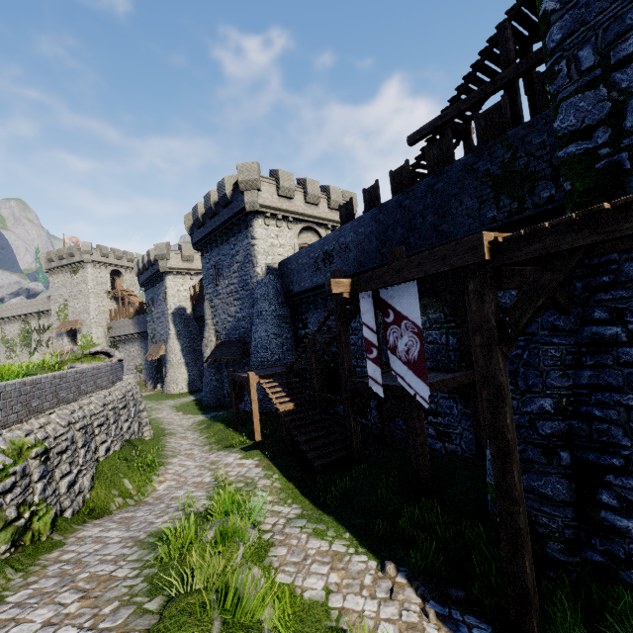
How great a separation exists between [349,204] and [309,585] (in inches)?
623

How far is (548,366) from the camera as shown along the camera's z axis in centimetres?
596

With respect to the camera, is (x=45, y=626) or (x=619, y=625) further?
(x=619, y=625)

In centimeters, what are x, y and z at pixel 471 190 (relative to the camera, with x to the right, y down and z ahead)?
(501, -408, 1023)

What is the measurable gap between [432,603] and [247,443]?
10.6 m

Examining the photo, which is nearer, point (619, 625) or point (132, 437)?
point (619, 625)

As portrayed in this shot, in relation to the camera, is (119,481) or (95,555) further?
(119,481)

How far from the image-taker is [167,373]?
3628cm

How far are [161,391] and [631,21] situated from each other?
1710 inches

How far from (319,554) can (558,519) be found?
457 cm

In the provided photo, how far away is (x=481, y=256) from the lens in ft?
15.9

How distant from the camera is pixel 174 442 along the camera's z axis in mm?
16547

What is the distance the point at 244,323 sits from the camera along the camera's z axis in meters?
23.6

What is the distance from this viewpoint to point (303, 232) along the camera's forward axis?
82.6 feet

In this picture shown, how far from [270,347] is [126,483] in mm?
11253

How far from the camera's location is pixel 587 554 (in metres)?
5.41

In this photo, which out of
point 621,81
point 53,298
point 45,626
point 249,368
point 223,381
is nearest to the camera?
point 45,626

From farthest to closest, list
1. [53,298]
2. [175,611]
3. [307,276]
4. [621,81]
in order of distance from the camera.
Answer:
[53,298] → [307,276] → [621,81] → [175,611]

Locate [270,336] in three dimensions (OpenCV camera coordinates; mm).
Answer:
(-3042, 1341, 20938)

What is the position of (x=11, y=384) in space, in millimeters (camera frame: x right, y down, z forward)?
(-7204, 1600, 7473)

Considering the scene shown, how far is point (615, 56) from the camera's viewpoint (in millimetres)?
5562

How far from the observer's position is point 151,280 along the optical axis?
132 feet

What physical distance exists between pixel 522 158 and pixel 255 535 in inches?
470
